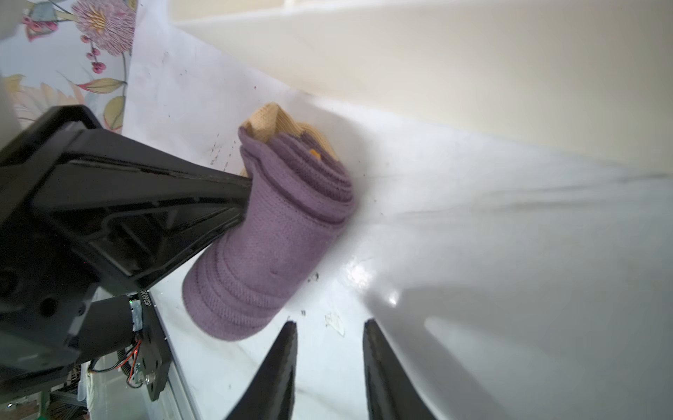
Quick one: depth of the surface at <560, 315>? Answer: The camera is 7.1 centimetres from the surface at <560, 315>.
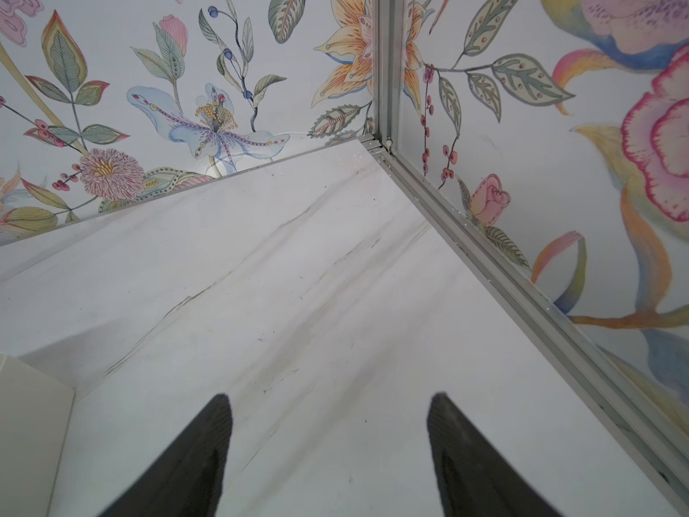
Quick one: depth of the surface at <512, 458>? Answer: The camera is 20.0 centimetres from the surface at <512, 458>.
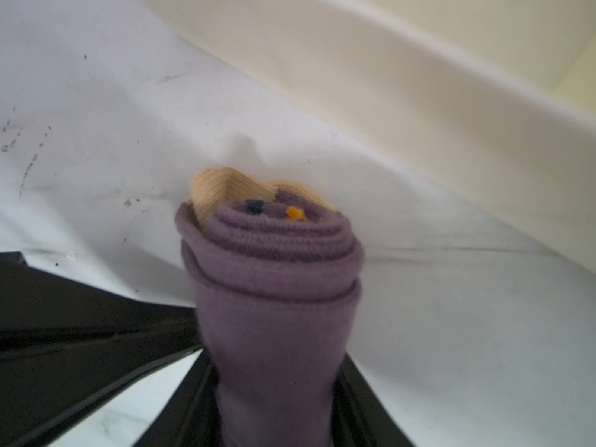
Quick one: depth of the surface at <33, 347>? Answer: The camera is 5.7 centimetres from the surface at <33, 347>.
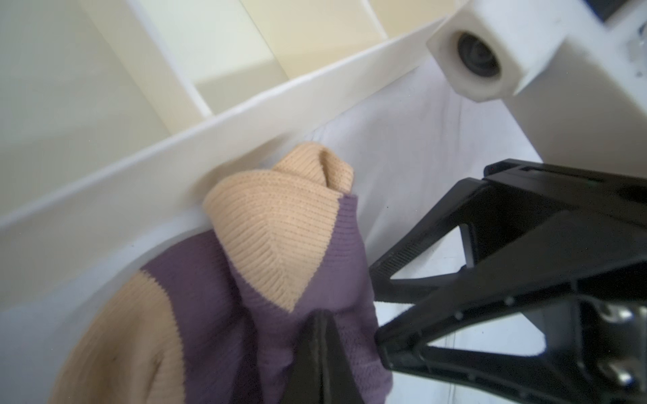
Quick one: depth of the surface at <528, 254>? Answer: The camera is 7.4 centimetres from the surface at <528, 254>.
